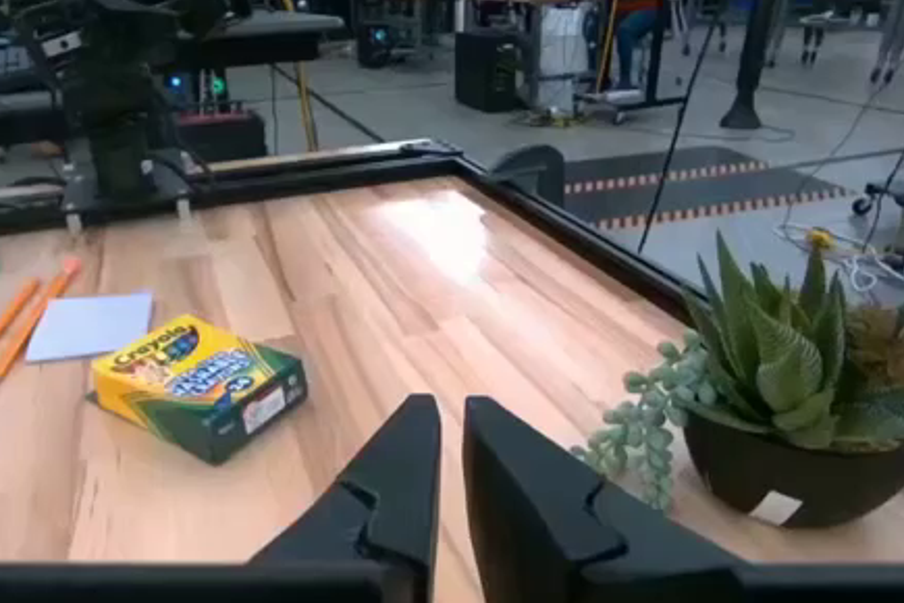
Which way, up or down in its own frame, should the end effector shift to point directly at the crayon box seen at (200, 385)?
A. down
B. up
A
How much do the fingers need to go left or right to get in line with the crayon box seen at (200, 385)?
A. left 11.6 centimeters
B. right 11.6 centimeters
A
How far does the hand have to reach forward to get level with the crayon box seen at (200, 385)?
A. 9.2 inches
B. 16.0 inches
A
